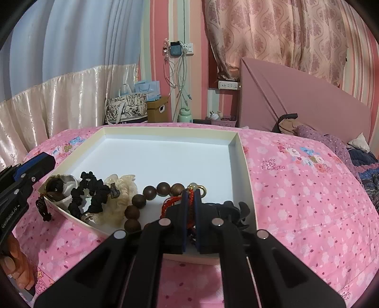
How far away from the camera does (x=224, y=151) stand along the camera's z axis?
0.932ft

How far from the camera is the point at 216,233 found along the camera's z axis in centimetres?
7.1

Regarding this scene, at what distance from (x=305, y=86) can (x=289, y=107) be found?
0.848 feet

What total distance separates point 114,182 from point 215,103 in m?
1.025

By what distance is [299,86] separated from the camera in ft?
2.576

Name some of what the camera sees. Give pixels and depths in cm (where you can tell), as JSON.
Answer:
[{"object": "cream scrunchie", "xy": [123, 189], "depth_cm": 16.6}, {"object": "pink headboard", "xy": [308, 101], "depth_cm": 80.9}, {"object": "shallow white tray", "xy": [241, 151], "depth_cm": 22.7}, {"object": "small black trinket", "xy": [44, 209]}, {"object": "brown bead bracelet", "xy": [151, 192]}, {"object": "pink floral bedspread", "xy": [296, 189], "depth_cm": 17.9}]

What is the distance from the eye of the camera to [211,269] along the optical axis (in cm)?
11.0

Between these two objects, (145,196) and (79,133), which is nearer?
(145,196)

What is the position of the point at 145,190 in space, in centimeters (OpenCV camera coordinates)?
(-5.7, 4.6, 18.1)

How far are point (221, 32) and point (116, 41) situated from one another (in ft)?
2.196

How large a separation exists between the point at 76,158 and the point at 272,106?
110.7cm

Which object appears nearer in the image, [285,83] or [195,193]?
[195,193]

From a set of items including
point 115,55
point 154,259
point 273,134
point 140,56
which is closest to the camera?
point 154,259

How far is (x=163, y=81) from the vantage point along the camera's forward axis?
1016mm

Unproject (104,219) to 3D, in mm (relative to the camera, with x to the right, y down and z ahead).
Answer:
(-104, 78, 145)

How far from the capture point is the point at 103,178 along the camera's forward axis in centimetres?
22.0

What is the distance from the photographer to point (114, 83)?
71.9 cm

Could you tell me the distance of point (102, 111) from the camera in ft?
1.984
